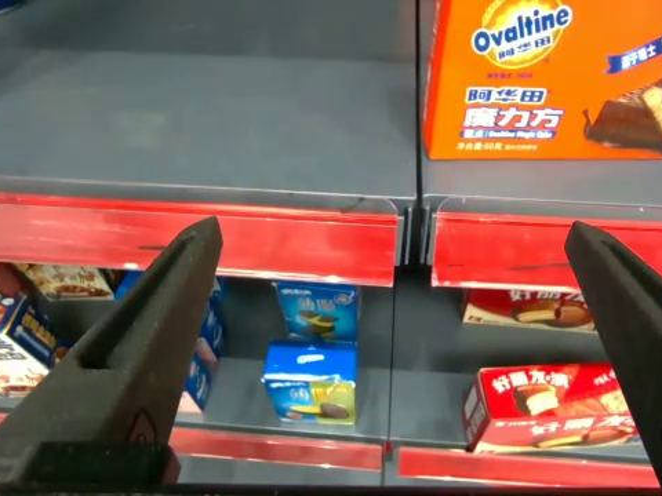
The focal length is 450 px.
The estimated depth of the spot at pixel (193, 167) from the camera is 25.7 cm.
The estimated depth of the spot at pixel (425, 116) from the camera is 24.3 cm.
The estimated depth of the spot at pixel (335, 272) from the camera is 24.7 cm.
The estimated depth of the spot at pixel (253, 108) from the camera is 28.9 cm.
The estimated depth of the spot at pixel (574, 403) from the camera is 45.1 cm.
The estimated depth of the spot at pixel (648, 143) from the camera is 22.4 cm.
